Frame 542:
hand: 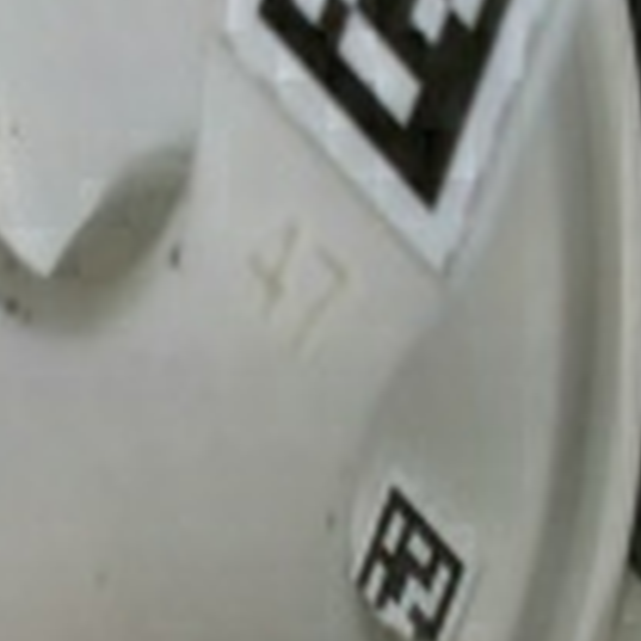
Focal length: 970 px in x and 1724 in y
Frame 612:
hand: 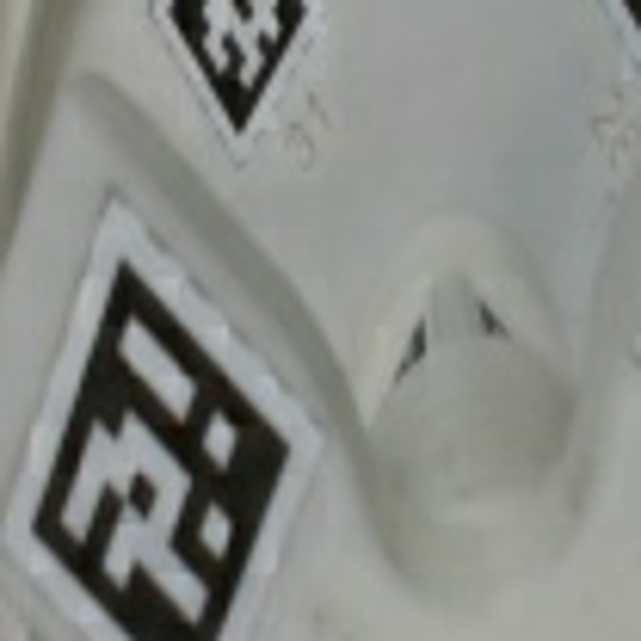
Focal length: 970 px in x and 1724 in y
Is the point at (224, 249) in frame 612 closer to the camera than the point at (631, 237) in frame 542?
yes
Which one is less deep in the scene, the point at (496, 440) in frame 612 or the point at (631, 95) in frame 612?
the point at (496, 440) in frame 612
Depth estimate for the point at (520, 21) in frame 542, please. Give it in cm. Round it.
9 centimeters
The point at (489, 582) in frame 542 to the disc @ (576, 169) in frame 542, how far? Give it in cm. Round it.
5 centimeters
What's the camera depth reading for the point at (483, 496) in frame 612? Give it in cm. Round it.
11 centimeters
